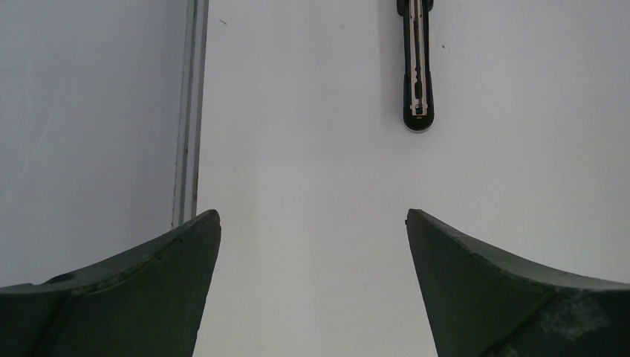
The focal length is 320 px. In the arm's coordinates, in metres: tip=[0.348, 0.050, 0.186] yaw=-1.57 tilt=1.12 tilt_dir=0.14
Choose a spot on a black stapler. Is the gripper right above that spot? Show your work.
Black stapler: pixel (416, 67)
Spot straight below the gripper: (364, 235)
Error right in the picture ≈ 0.060 m
Error up in the picture ≈ 0.156 m
Picture right, in the arm's axes = (cos(yaw), sin(yaw)) = (cos(-1.57), sin(-1.57)) = (0.001, -1.000)
Picture up, in the arm's axes = (-sin(yaw), cos(yaw)) = (1.000, 0.001)
Move = error right · picture right + error up · picture up = 0.060 · (0.001, -1.000) + 0.156 · (1.000, 0.001) = (0.156, -0.060) m
New position = tip + move = (0.348, 0.050) + (0.156, -0.060) = (0.504, -0.010) m
Length of the move = √(0.156² + (-0.060)²) = 0.167 m
Lined up (within 0.02 m)? 0.167 ≥ 0.02, so no
